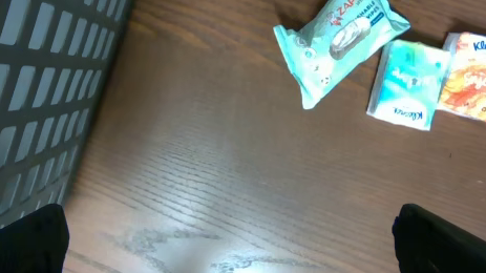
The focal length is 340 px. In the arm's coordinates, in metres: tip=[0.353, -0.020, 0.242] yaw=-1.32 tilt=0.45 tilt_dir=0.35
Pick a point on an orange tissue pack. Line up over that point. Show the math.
Orange tissue pack: pixel (478, 80)
Where the gripper would land: (238, 135)
Offset right in the picture ≈ 0.210 m
Offset up in the picture ≈ 0.055 m
Picture right, in the arm's axes = (cos(yaw), sin(yaw)) = (cos(-1.32), sin(-1.32)) = (0.248, -0.969)
Picture up, in the arm's axes = (-sin(yaw), cos(yaw)) = (0.969, 0.248)
Move = offset right × picture right + offset up × picture up = 0.210 × (0.248, -0.969) + 0.055 × (0.969, 0.248) = (0.105, -0.190) m
New position = tip + move = (0.353, -0.020) + (0.105, -0.190) = (0.458, -0.210) m
Distance to move = √(0.105² + (-0.190)²) = 0.217 m
Lined up to begin with (within 0.02 m)? 0.217 ≥ 0.02, so no
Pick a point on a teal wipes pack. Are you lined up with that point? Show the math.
Teal wipes pack: pixel (356, 24)
Where the gripper would land: (238, 135)
Offset right in the picture ≈ 0.101 m
Offset up in the picture ≈ 0.102 m
Picture right, in the arm's axes = (cos(yaw), sin(yaw)) = (cos(-1.32), sin(-1.32)) = (0.248, -0.969)
Picture up, in the arm's axes = (-sin(yaw), cos(yaw)) = (0.969, 0.248)
Move = offset right × picture right + offset up × picture up = 0.101 × (0.248, -0.969) + 0.102 × (0.969, 0.248) = (0.124, -0.073) m
New position = tip + move = (0.353, -0.020) + (0.124, -0.073) = (0.477, -0.093) m
Distance to move = √(0.124² + (-0.073)²) = 0.144 m
Lined up (within 0.02 m)? 0.144 ≥ 0.02, so no
